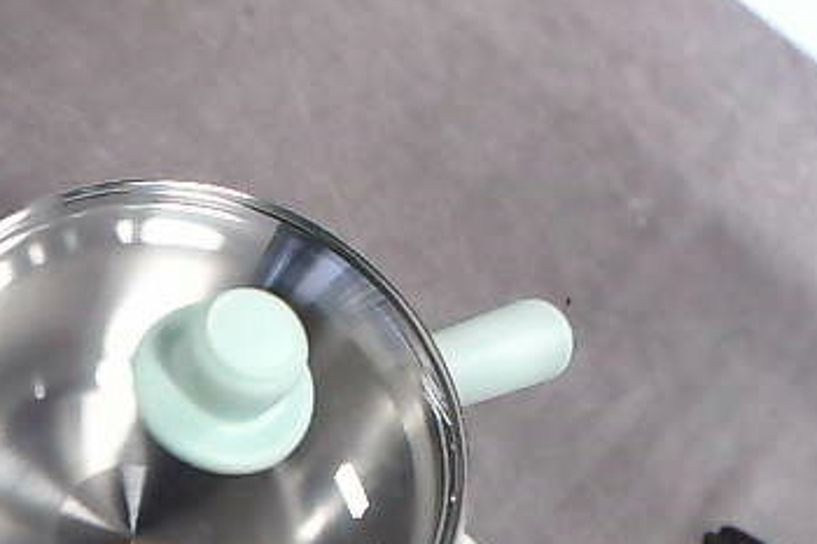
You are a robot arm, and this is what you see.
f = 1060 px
The width of the mint-green knob at pixel (225,379) is 4.3 cm.
The camera depth at the mint-green knob at pixel (225,379) is 25.7 cm.
